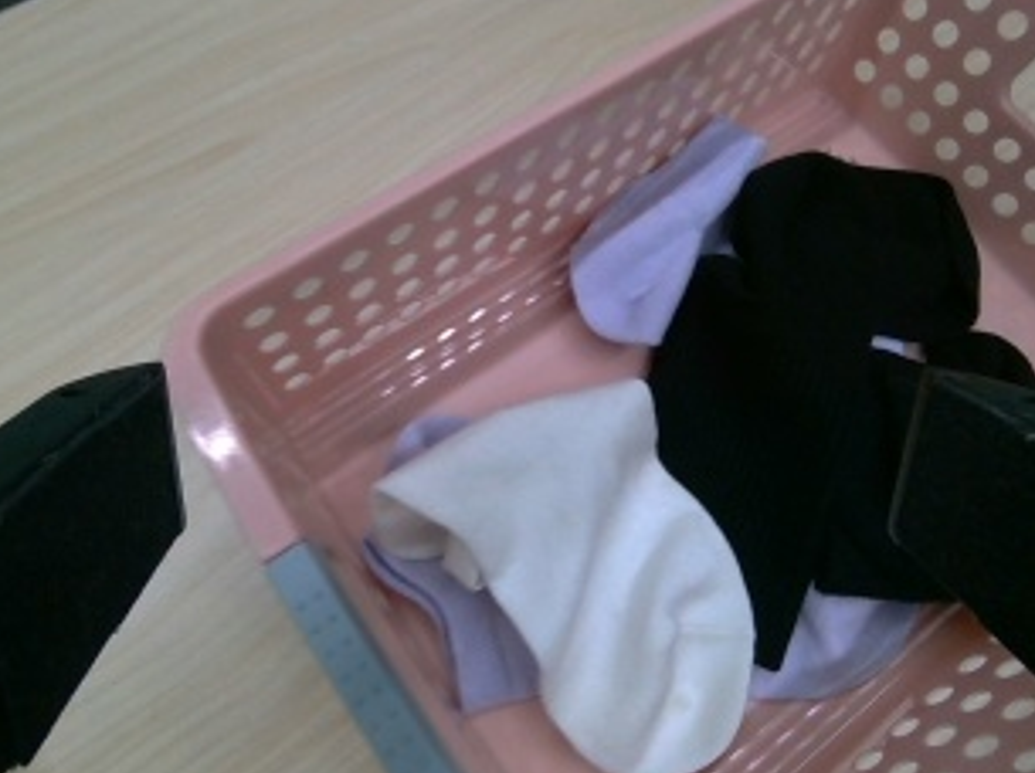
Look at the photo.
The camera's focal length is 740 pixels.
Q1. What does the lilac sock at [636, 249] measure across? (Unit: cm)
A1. 3.6 centimetres

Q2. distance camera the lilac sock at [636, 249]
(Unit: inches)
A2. 10.3 inches

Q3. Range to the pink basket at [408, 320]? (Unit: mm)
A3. 255 millimetres

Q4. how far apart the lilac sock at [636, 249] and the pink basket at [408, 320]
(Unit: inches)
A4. 3.3 inches

